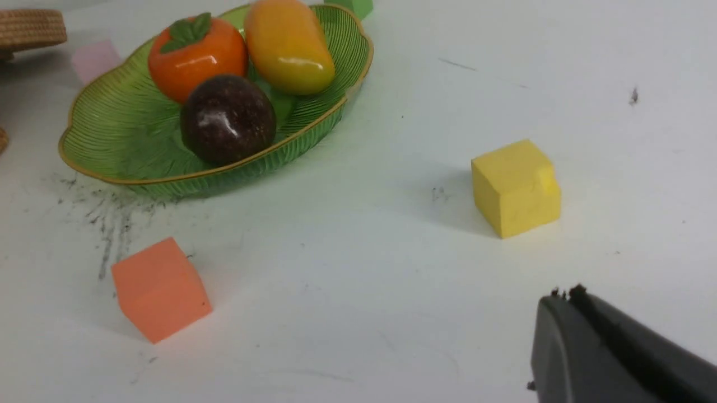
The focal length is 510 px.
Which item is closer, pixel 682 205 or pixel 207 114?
pixel 682 205

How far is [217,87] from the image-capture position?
346 millimetres

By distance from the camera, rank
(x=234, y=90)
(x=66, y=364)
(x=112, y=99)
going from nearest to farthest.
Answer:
(x=66, y=364)
(x=234, y=90)
(x=112, y=99)

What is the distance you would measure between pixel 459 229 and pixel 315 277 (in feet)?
0.285

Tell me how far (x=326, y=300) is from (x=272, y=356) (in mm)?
40

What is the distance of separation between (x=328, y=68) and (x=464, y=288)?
8.78 inches

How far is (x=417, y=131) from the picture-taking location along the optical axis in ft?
1.198

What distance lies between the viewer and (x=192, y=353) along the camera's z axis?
0.270 meters

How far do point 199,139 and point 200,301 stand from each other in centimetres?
12.1

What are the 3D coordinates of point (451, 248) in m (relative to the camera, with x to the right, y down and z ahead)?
(0.046, 0.021, 0.282)

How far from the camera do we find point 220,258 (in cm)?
31.6

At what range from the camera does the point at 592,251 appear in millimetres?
262

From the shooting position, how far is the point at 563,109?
347mm

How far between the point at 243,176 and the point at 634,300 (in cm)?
24.2

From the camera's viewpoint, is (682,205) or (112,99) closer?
(682,205)

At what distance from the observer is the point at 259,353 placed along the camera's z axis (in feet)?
0.858

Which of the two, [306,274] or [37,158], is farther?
[37,158]

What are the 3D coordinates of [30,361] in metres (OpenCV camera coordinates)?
(-0.193, 0.086, 0.289)

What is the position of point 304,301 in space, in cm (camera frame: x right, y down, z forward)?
(-3.6, 5.0, 27.8)

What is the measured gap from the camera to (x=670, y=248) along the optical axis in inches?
10.00

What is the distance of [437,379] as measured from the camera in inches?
9.12

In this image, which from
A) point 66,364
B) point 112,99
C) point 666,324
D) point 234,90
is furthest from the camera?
point 112,99

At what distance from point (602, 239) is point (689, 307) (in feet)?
0.167
